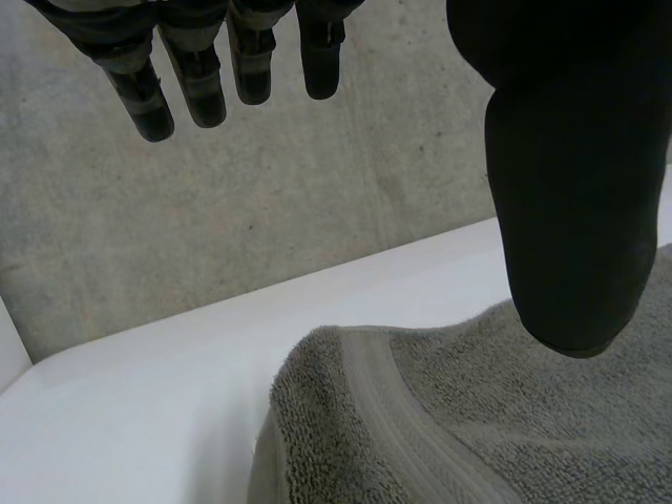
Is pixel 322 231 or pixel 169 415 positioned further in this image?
pixel 322 231

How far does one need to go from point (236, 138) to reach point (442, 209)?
36.4 cm

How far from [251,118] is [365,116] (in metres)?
0.181

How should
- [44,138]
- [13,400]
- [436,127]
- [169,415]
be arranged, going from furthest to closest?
[436,127] > [44,138] > [13,400] > [169,415]

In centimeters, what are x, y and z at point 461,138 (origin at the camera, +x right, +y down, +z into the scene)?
(21.4, -20.3, 70.8)

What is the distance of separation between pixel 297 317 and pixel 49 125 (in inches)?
17.13

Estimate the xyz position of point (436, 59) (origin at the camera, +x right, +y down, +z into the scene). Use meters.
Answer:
(0.163, -0.323, 0.674)

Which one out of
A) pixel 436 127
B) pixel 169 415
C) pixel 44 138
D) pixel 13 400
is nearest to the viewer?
pixel 169 415

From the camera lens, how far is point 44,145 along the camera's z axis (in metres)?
0.560

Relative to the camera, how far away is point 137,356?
494mm

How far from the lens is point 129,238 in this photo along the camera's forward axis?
607 mm

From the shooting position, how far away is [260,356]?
39.3cm

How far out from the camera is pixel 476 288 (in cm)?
42.1

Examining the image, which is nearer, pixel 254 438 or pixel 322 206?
pixel 254 438

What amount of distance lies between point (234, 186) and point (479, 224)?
1.372 feet

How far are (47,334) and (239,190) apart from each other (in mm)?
353

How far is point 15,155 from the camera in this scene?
554mm

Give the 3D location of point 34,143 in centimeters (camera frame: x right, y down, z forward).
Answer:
(-41.3, -15.3, 55.7)

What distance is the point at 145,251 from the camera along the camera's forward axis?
61.5 cm

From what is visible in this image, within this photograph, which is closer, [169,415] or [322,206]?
[169,415]

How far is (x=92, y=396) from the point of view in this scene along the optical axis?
1.344 feet

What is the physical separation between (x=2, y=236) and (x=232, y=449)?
1.715 ft

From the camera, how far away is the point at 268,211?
0.650 m
